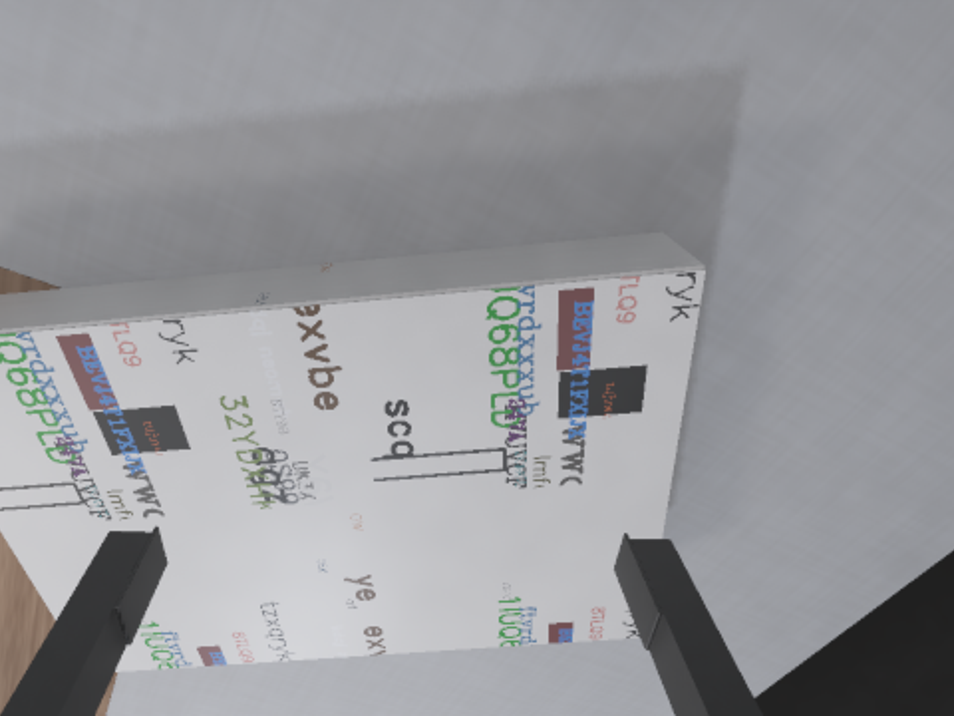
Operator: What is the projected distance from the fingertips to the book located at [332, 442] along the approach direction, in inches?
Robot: Roughly 2.1 inches ahead of the tips.
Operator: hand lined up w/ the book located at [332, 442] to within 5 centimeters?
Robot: Yes.
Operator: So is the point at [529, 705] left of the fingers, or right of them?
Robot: right
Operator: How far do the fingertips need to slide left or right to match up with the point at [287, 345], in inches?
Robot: Best guess: 1.2 inches left.
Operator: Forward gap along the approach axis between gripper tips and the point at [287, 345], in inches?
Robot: 2.1 inches in the pointing direction.
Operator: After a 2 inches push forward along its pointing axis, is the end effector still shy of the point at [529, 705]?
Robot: Yes.
